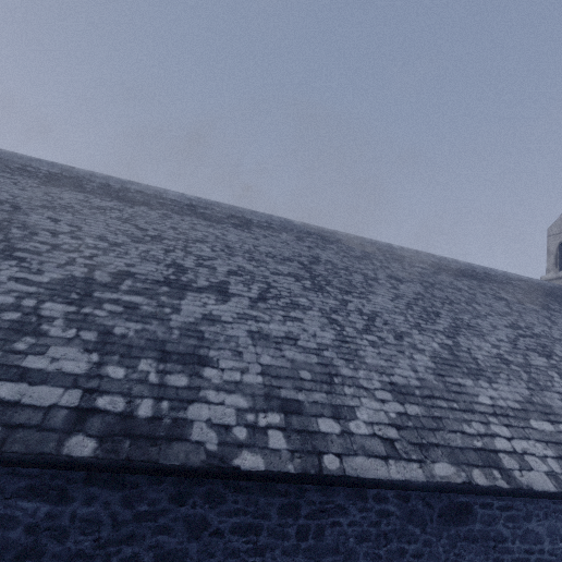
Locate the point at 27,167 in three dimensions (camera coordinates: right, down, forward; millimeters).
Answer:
(-7308, -3248, 10062)

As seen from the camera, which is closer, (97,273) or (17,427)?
(17,427)

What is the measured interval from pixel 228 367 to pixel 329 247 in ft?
22.9

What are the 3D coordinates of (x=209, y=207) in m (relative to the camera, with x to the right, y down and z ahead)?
(-2.33, -2.35, 11.43)

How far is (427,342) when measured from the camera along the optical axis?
321 inches

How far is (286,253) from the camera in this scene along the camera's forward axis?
1027 centimetres

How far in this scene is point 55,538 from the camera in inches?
146

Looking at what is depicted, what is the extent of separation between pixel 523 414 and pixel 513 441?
3.38 ft

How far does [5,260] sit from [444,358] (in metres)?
9.11

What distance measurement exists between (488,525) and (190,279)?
686 cm

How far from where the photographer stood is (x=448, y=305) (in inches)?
402

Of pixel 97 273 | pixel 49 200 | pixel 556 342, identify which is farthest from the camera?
pixel 556 342

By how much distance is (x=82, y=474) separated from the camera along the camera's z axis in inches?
154

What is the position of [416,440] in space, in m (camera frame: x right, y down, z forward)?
(2.18, 2.59, 5.53)

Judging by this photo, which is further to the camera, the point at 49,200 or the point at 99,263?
the point at 49,200

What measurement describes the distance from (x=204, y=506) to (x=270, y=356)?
8.44 feet

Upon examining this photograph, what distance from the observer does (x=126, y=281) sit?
6832 mm

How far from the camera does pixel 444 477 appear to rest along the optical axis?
5061mm

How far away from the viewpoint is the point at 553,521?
563cm

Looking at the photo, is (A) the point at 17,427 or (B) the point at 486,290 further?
(B) the point at 486,290

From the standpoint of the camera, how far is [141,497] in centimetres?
403

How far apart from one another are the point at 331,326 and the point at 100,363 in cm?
453

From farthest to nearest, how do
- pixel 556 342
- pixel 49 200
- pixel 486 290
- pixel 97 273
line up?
pixel 486 290 → pixel 556 342 → pixel 49 200 → pixel 97 273
